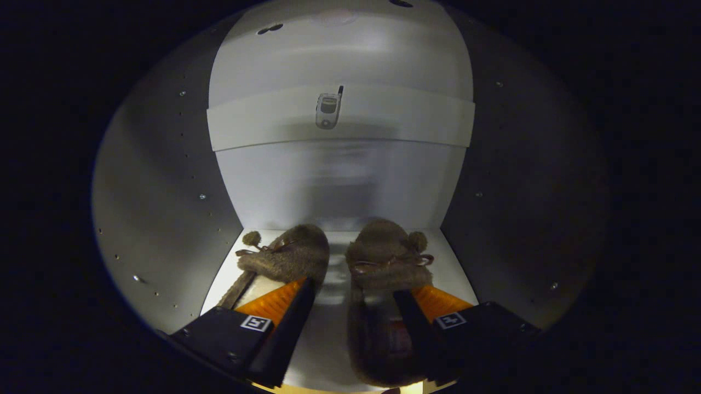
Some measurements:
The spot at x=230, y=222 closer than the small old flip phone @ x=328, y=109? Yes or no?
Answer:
no
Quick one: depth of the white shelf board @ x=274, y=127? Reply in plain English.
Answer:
The distance between the camera and the white shelf board @ x=274, y=127 comes out to 6.6 inches.
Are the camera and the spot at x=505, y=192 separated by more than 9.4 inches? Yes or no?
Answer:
no
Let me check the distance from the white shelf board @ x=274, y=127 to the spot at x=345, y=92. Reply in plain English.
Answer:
Straight-line distance, the white shelf board @ x=274, y=127 to the spot at x=345, y=92: 3.5 inches.
